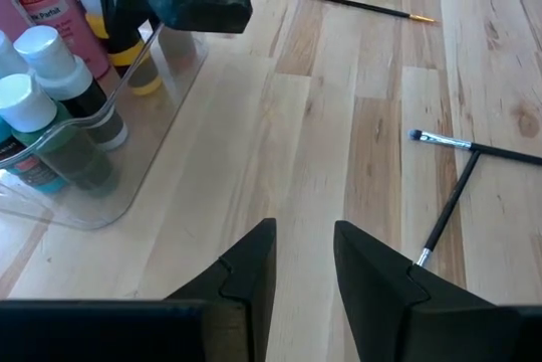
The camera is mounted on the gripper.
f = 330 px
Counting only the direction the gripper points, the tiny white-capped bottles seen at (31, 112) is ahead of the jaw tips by 9.0cm.
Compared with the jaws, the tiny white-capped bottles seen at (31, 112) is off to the left.
